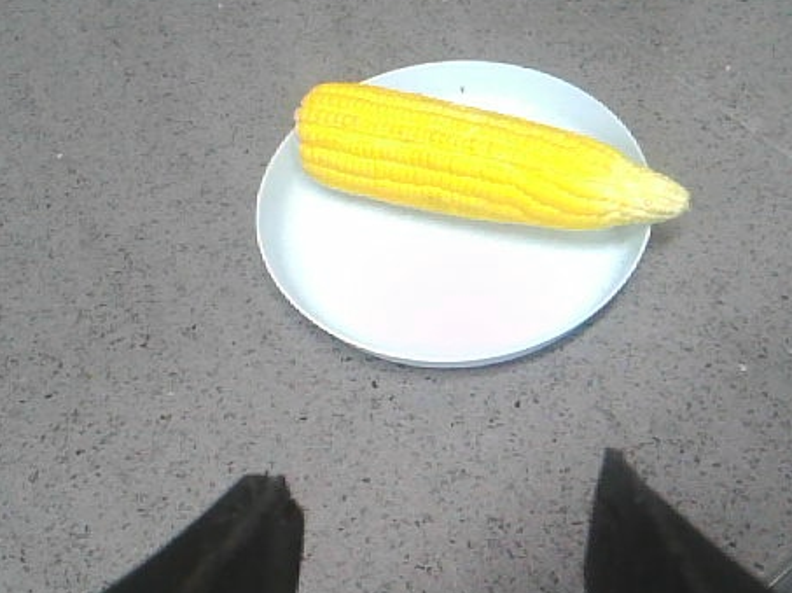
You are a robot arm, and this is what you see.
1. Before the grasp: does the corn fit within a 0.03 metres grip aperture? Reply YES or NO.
NO.
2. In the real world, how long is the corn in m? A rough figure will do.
0.18 metres.
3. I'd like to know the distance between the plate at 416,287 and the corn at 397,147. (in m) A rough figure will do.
0.06 metres.
